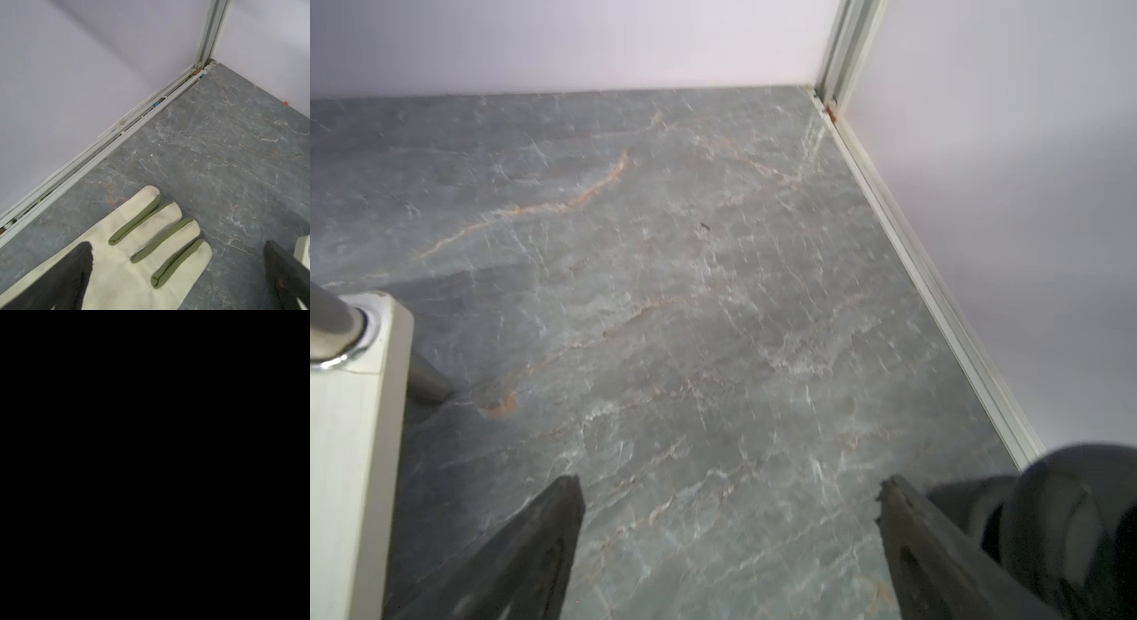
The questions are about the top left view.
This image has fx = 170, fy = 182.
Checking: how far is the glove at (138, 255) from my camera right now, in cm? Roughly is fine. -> 22cm
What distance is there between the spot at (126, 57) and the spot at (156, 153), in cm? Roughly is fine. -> 16cm
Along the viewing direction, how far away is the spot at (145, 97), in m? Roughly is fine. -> 0.40m
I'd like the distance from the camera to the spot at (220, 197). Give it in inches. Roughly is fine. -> 11in
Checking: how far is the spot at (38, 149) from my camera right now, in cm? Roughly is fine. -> 27cm
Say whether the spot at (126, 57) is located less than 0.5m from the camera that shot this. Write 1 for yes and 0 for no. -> 1
